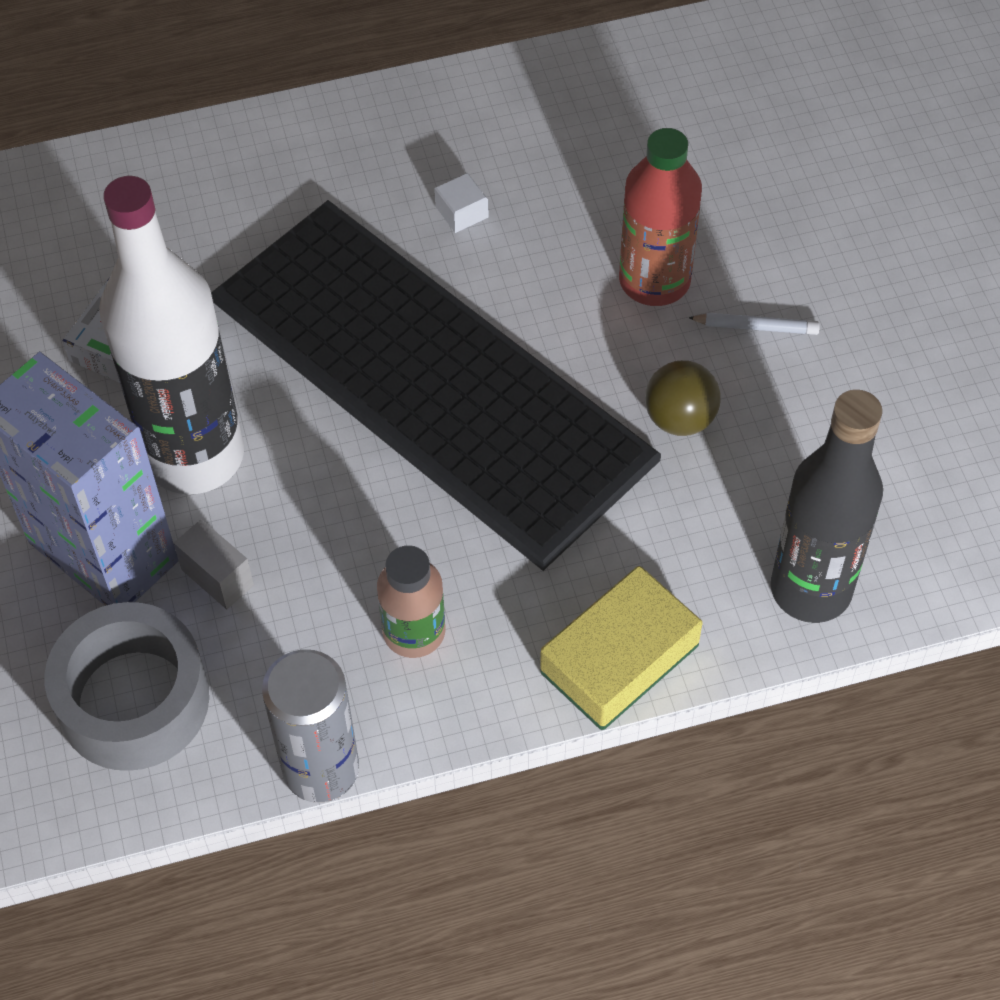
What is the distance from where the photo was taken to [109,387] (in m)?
1.54

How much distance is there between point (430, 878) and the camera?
2.26 metres

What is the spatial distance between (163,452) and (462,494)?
0.22 m

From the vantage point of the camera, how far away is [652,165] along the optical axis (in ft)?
4.80

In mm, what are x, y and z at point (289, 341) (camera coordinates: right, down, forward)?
(-163, -123, 1546)

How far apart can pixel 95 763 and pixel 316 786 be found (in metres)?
0.16

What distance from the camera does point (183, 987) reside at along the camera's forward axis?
2193 mm

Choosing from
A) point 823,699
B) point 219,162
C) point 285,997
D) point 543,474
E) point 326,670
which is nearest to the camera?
point 326,670

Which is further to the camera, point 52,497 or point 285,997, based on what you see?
point 285,997

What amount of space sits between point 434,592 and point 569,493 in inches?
6.20

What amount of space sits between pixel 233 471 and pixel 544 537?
9.52 inches

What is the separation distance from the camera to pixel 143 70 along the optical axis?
289.2 centimetres

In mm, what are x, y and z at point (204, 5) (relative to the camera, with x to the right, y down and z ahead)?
(-437, -732, 2958)

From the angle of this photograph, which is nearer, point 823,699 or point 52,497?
point 52,497

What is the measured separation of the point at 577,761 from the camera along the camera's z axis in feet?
7.64

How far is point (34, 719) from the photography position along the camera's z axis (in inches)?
55.11

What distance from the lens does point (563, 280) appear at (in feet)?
5.23
